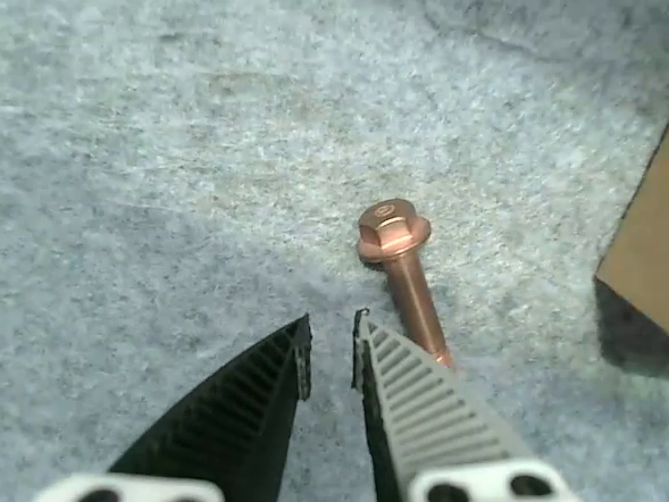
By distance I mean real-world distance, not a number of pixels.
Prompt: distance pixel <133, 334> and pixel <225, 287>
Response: Best guess: 3.2 centimetres.

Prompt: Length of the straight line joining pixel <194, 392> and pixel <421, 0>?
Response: My estimate is 10.4 centimetres.

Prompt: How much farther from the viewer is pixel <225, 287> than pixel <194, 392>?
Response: That's about 4.9 centimetres.

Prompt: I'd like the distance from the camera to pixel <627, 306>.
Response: 15.4 centimetres.

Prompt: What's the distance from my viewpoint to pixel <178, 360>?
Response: Roughly 15.8 centimetres from the viewpoint.

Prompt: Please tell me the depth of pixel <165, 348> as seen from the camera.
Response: 15.7 centimetres.

